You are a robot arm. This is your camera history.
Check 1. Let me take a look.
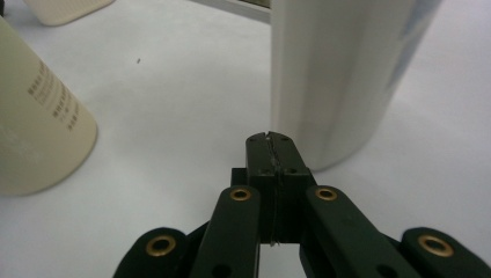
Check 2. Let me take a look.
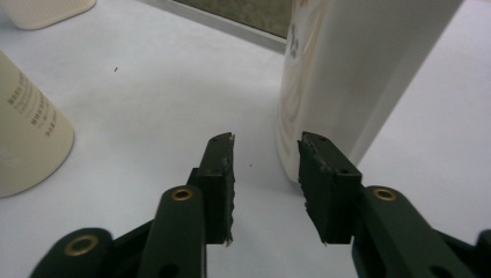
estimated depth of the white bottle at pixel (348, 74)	102mm
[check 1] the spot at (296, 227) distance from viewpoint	79mm
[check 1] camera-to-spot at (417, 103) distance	180mm
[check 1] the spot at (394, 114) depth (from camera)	177mm
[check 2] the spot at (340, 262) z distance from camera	147mm
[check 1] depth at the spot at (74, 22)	298mm
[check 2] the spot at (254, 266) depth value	147mm
